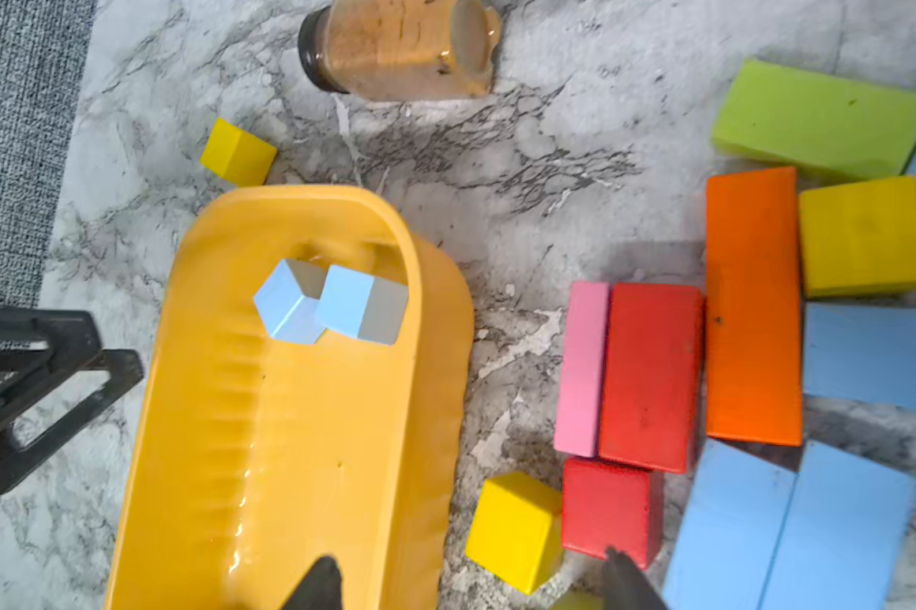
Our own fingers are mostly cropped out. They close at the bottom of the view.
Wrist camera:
The axial distance from the jaws to the yellow cube at x=512, y=529 is 0.080 m.
For alignment with the yellow cube at x=512, y=529, the direction of travel is right.
